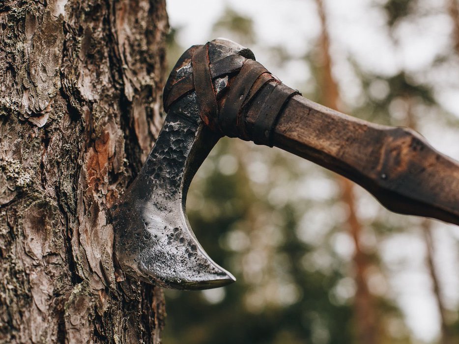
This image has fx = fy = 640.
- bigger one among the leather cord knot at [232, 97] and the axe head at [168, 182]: The axe head
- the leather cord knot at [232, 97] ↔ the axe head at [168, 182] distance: 6.8 cm
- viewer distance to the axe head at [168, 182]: 40.4 cm
